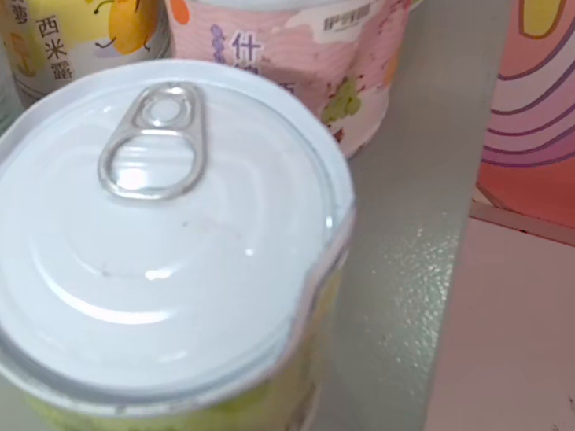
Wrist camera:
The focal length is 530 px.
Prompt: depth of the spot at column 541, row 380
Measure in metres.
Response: 0.537

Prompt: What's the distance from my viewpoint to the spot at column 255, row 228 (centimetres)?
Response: 9.0

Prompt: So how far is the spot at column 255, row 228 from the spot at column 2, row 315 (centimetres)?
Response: 4.3

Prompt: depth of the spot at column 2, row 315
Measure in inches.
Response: 3.0

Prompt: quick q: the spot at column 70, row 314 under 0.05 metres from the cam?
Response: nope

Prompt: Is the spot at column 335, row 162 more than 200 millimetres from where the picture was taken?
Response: nope

